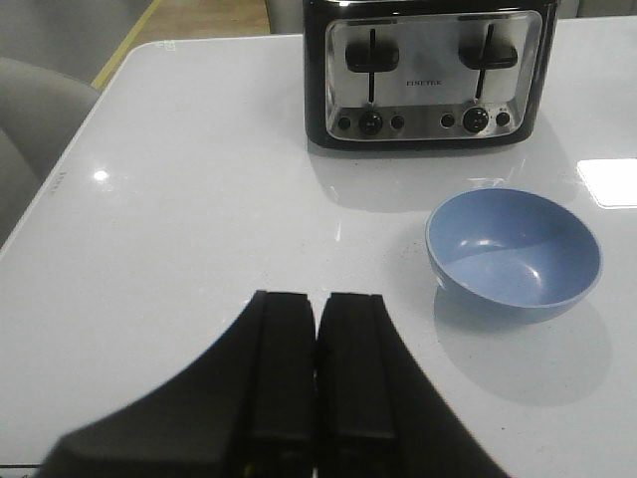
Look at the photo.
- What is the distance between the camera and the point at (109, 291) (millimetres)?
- 457 millimetres
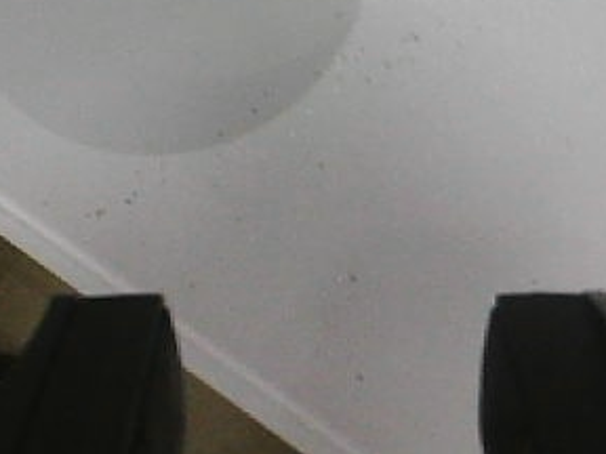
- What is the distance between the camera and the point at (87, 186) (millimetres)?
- 327 millimetres
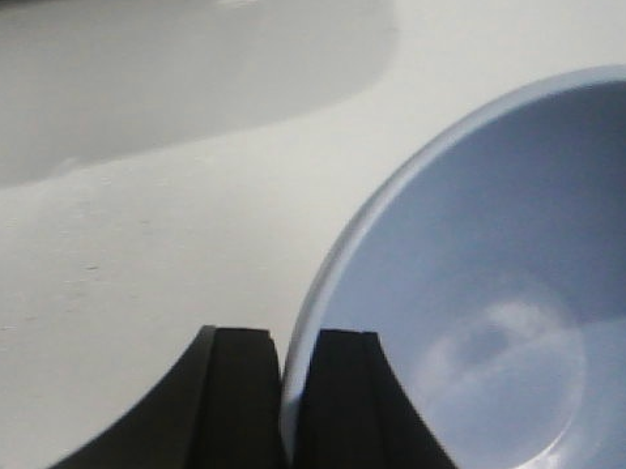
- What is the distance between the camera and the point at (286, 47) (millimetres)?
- 344 millimetres
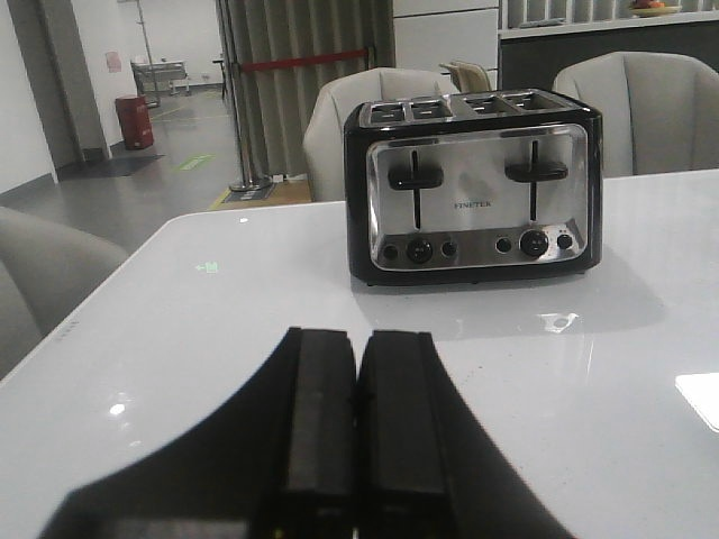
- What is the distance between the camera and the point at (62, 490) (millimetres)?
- 364 millimetres
